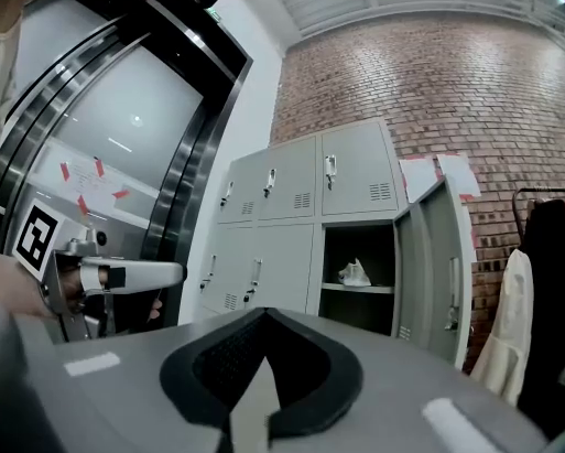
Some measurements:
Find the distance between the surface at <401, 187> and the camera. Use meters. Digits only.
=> 0.495
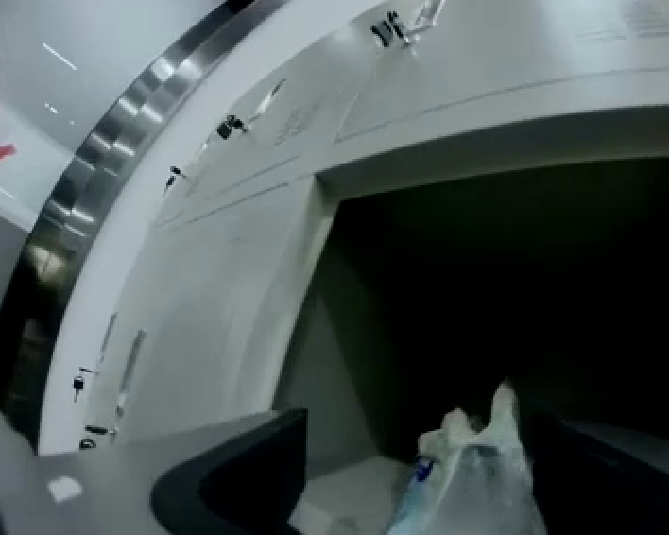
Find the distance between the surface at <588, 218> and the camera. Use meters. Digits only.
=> 0.125
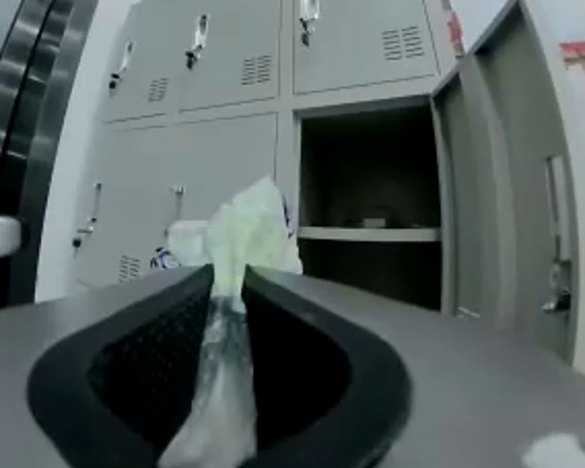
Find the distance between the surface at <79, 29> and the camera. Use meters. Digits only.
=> 0.624
